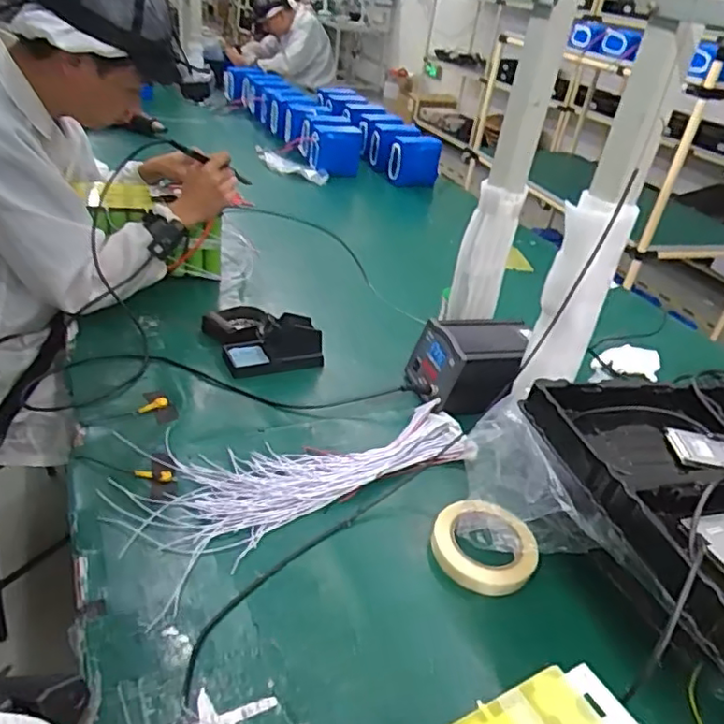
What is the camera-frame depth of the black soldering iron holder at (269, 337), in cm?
101.9
